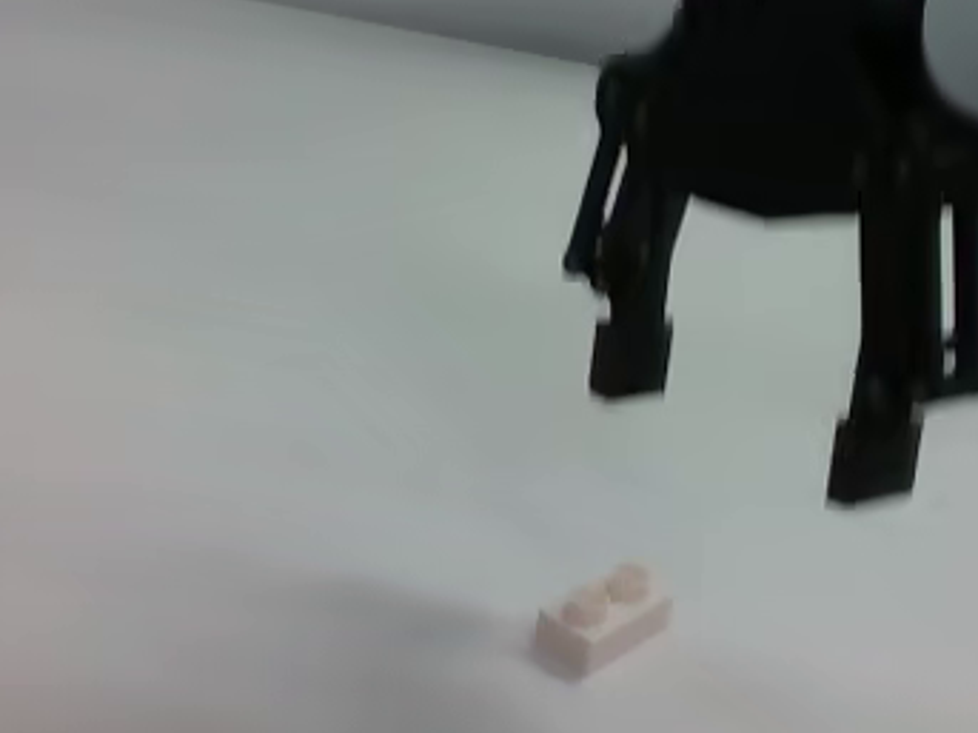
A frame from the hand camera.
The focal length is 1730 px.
| farther from camera (the table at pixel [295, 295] vs the white block) | the table |
| required jaw opening for the white block | 1.7 centimetres |
